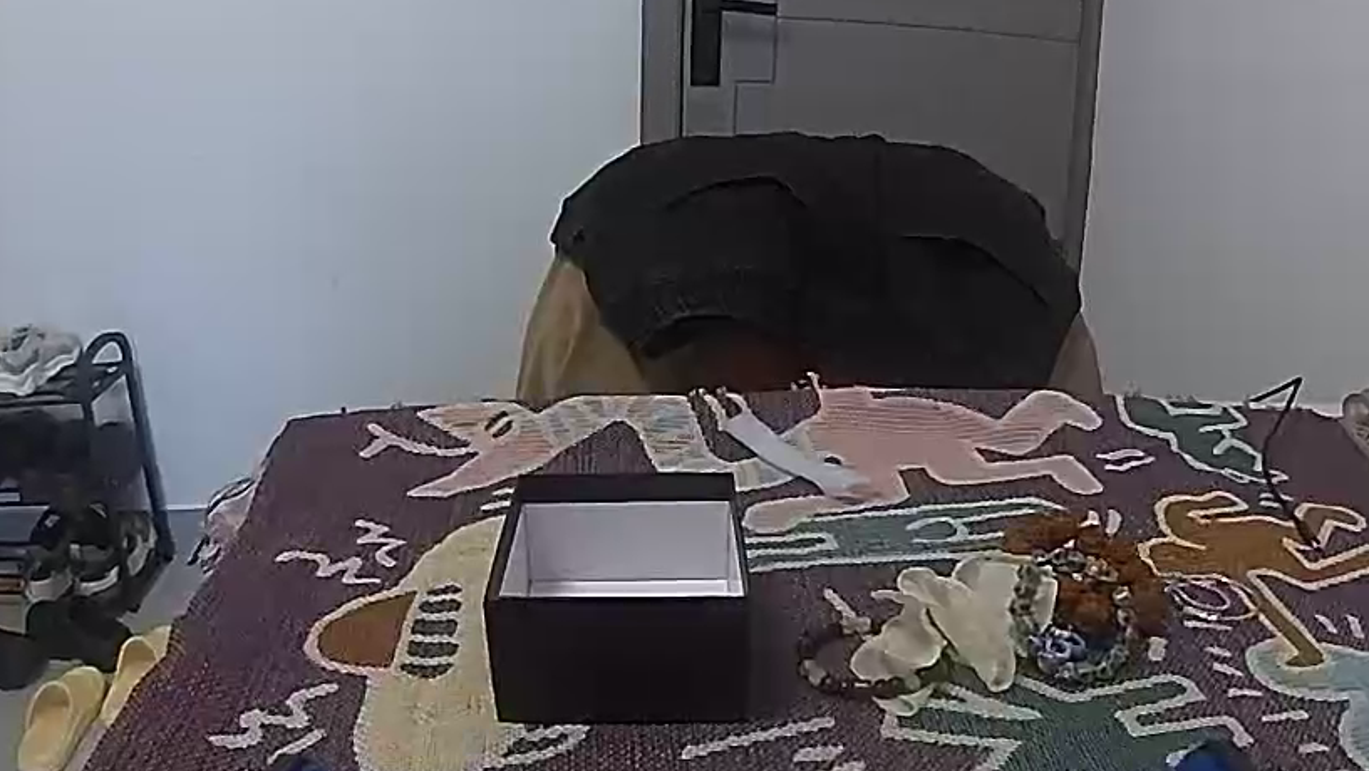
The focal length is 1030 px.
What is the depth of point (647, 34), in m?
1.742
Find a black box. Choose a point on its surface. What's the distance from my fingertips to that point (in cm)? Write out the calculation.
Where the fingertips would meet: pixel (757, 723), depth ≈ 13.1 cm
Black box: pixel (604, 642), depth ≈ 39.4 cm
Ahead = object depth − fingertip depth = 39.4 − 13.1 = 26.3 cm
Right of the fingertips ≈ -6.0 cm
Down from the fingertips ≈ 3.8 cm
Straight-line distance = √(ahead² + right² + down²) = √(26.3² + (-6.0)² + 3.8²) = 27.2 cm
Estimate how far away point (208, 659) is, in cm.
41.7
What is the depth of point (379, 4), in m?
1.633
